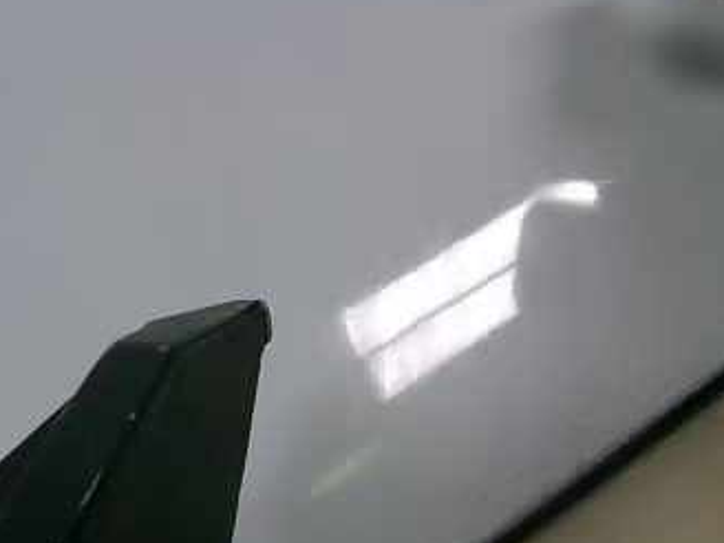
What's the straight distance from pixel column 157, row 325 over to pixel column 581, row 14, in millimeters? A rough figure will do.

132 millimeters

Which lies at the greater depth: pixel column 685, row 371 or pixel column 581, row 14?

pixel column 581, row 14

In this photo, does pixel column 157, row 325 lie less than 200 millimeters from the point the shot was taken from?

yes

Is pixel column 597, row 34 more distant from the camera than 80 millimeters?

yes

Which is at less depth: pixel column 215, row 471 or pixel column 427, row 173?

pixel column 215, row 471

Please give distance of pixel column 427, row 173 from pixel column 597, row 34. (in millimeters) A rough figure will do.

54 millimeters

